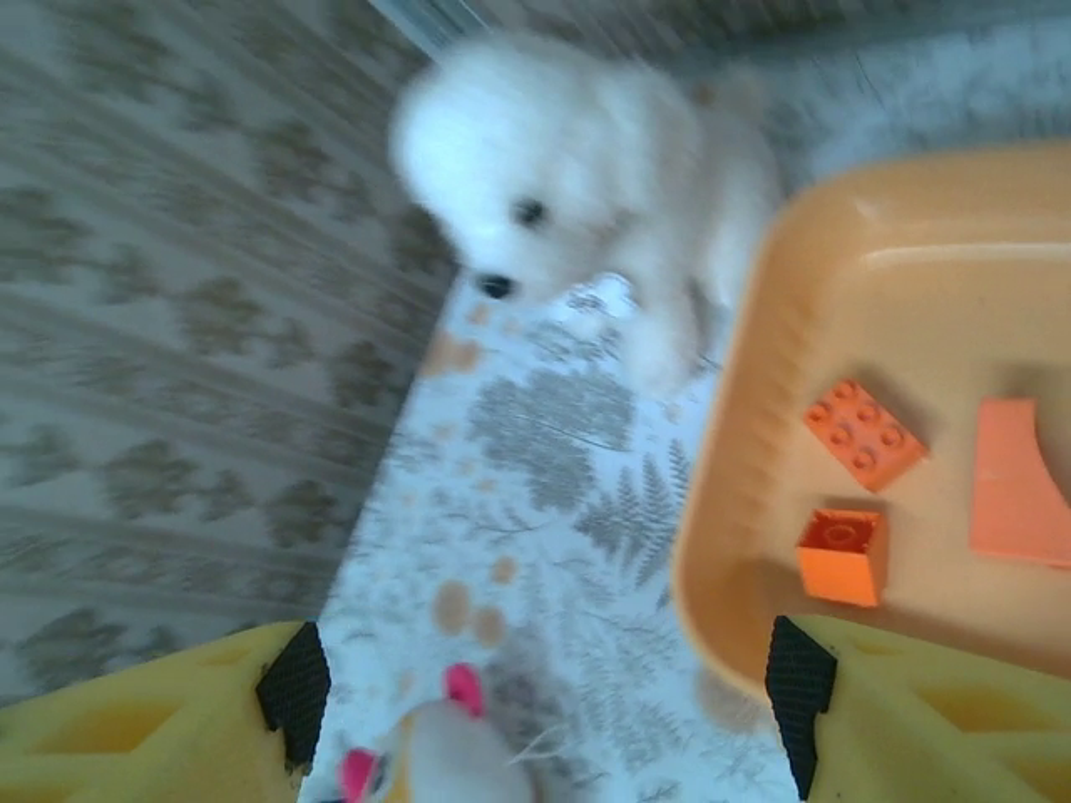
[request] Find the true width of the orange brick near x=872, y=444. Reply in plain English.
[reply] The orange brick near x=872, y=444 measures 0.031 m across.
[request] What distance separates the orange brick near x=872, y=444 from the orange tub near x=912, y=276? Reply in plain English.
[reply] The direct distance between the orange brick near x=872, y=444 and the orange tub near x=912, y=276 works out to 0.096 m.
[request] How far off is the pink-and-yellow plush toy near x=444, y=753 from whoever took this picture? Reply in plain English.
[reply] The camera's distance to the pink-and-yellow plush toy near x=444, y=753 comes out to 0.347 m.
